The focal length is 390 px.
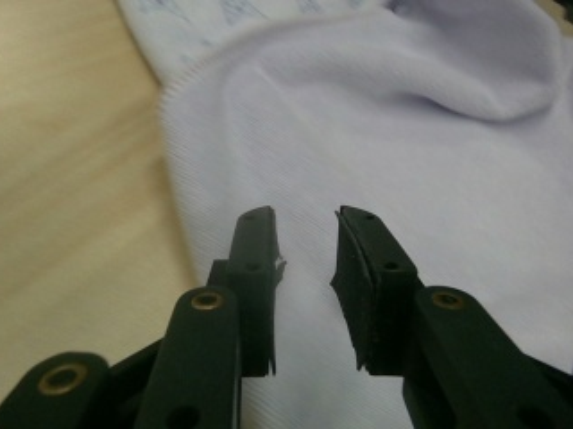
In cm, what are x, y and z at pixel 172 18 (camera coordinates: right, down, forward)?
(-6.6, -11.4, 22.0)

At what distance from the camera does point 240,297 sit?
0.245 feet

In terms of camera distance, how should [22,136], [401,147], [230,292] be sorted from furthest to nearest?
1. [401,147]
2. [22,136]
3. [230,292]

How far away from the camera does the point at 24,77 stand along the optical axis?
173mm

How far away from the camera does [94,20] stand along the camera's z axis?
0.676 feet

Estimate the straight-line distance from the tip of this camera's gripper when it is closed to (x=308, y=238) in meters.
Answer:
0.05

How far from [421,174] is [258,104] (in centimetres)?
9.6

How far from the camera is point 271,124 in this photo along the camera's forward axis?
179mm

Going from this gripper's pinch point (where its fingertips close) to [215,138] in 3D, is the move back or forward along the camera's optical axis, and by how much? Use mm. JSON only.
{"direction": "forward", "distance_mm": 50}

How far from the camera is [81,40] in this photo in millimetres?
196

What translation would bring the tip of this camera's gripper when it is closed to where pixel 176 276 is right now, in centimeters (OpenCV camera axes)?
(-4.9, 1.8, 4.1)

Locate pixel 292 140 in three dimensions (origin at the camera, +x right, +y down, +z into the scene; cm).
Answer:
(0.3, -3.4, 17.9)

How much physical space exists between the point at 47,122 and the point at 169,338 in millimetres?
151

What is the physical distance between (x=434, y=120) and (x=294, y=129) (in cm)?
10.0

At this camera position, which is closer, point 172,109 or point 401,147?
point 172,109

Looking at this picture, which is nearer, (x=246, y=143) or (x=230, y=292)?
(x=230, y=292)

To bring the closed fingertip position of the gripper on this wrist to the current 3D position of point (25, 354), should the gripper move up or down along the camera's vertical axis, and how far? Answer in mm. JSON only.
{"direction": "down", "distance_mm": 40}

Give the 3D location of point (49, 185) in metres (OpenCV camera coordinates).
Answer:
(-0.097, -0.012, 0.153)

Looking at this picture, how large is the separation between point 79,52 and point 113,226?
0.10m

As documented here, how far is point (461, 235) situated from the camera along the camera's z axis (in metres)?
0.20

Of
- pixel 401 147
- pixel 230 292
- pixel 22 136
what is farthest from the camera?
pixel 401 147

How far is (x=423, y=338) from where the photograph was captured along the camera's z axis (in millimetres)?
65

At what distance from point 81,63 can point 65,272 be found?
11.1 centimetres

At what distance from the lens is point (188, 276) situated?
0.16 meters

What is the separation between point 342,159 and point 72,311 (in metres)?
0.14

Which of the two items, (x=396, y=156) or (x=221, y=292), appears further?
(x=396, y=156)

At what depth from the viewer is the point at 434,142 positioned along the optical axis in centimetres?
22.8
